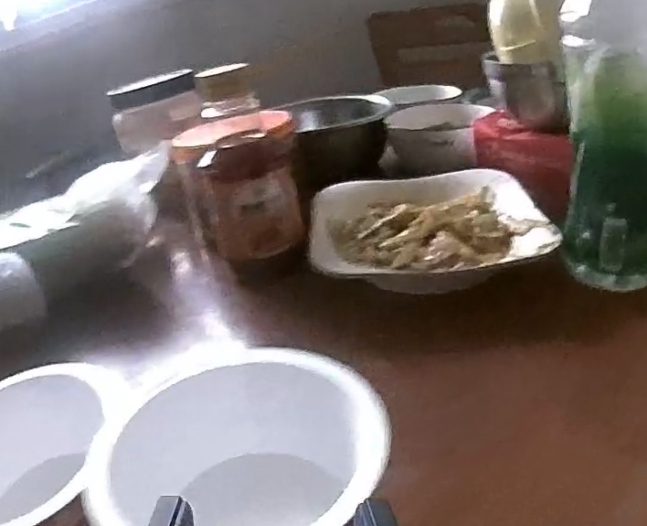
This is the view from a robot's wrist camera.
shallower of the spot at (12, 93) and the green bottle at (609, 143): The green bottle at (609, 143).
measured distance the green bottle at (609, 143) to the spot at (384, 69): 967 mm.
proximity winner the spot at (585, 83) vs the spot at (2, 258): The spot at (585, 83).
farther of the spot at (222, 228) and the spot at (460, 501): The spot at (222, 228).
the spot at (47, 69) depth estimate: 1246 mm.
